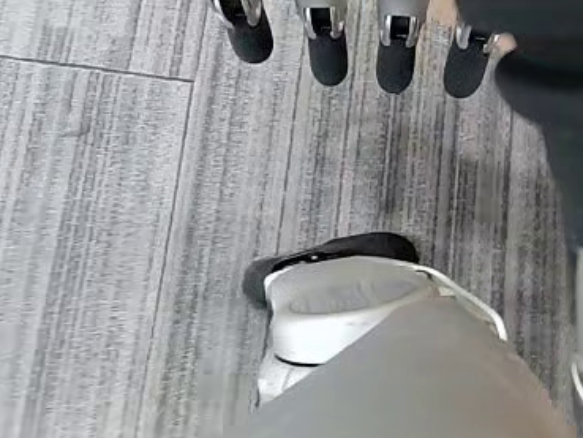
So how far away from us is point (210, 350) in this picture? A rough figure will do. 54 cm
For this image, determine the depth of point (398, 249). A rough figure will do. 52 cm
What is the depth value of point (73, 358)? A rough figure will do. 55 cm
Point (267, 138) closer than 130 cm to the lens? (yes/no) Yes
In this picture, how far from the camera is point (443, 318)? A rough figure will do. 17 cm
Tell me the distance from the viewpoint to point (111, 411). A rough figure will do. 54 cm
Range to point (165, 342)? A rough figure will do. 54 cm
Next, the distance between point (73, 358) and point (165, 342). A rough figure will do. 9 cm
